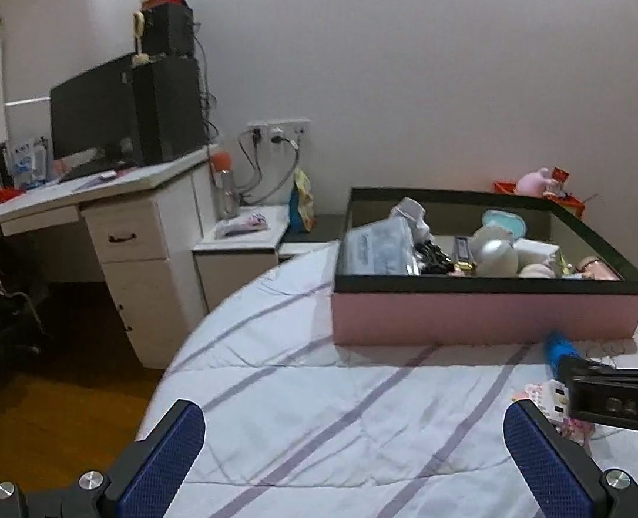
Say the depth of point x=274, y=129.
~1.32 m
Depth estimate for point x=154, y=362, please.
~1.24 m
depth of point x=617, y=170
~1.16 m
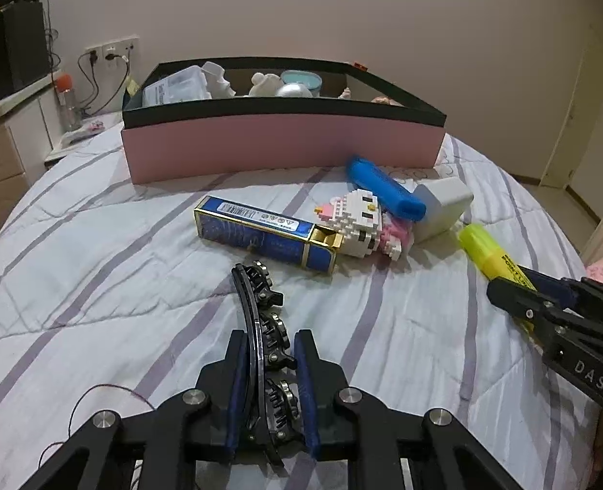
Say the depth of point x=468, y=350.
~0.13 m
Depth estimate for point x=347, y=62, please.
~1.24 m
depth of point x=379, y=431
~0.06 m
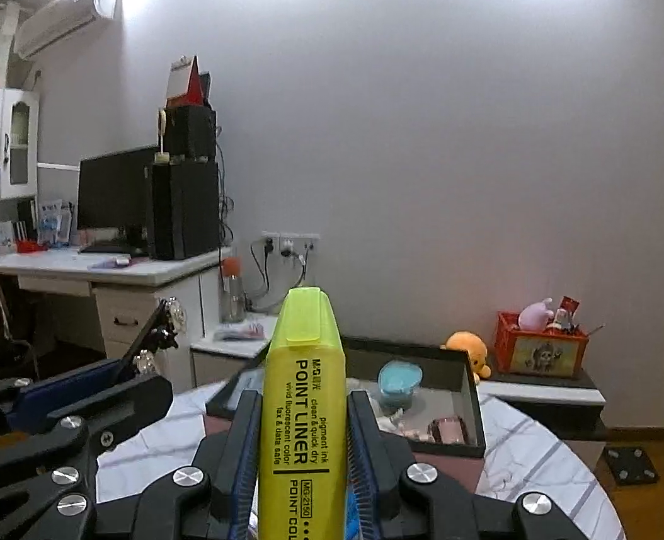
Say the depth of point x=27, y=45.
~1.56 m
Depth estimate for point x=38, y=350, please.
~1.84 m
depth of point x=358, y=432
~0.09 m
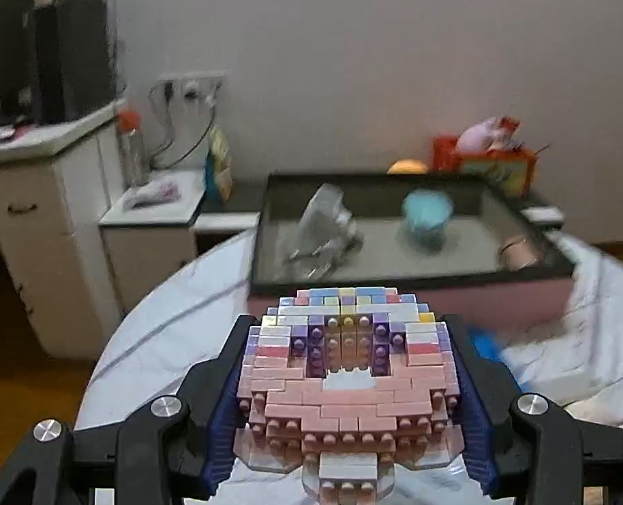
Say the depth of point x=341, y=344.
~0.11 m
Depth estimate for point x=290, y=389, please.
~0.09 m
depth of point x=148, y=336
~0.33 m
